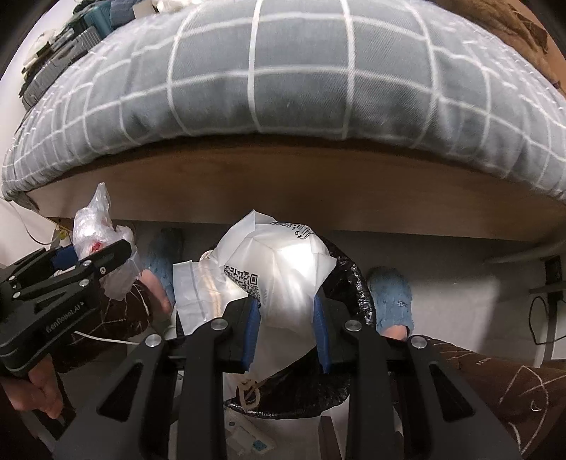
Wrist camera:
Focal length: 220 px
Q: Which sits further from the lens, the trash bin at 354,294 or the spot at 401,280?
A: The spot at 401,280
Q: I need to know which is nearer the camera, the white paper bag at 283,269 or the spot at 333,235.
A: The white paper bag at 283,269
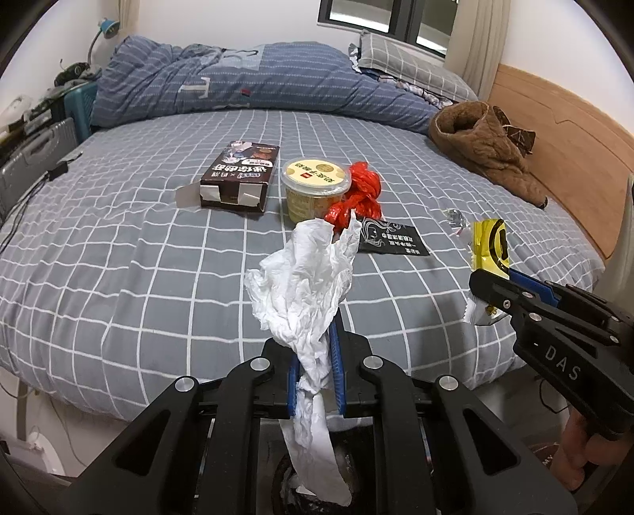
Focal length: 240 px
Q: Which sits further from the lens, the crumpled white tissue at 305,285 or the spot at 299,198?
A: The spot at 299,198
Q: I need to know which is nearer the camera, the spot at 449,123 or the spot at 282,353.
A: The spot at 282,353
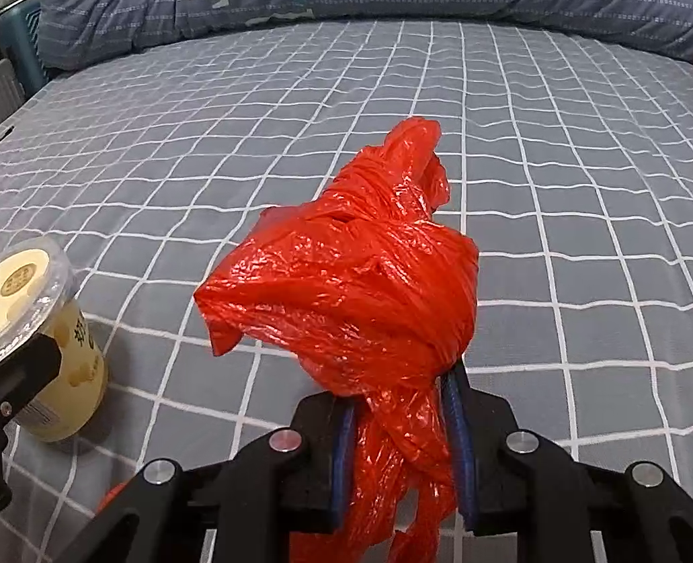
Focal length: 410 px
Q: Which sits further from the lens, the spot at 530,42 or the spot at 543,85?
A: The spot at 530,42
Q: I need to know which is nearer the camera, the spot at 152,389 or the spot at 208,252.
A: The spot at 152,389
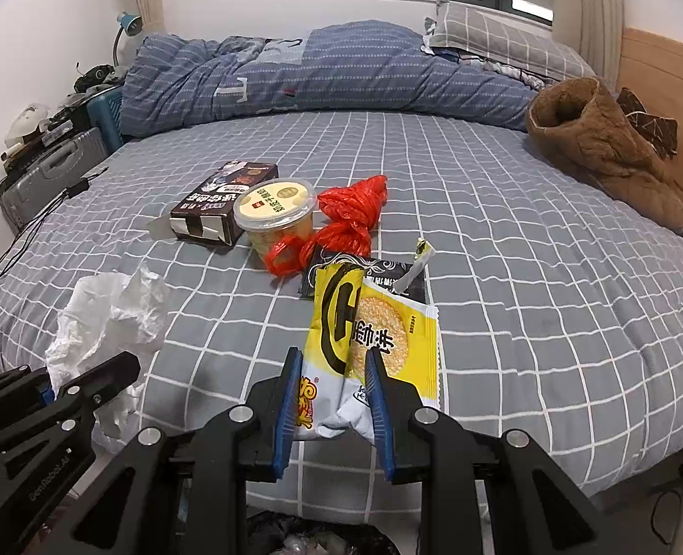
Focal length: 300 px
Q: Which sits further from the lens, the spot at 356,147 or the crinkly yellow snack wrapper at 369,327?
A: The spot at 356,147
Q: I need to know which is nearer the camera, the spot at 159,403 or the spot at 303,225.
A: The spot at 159,403
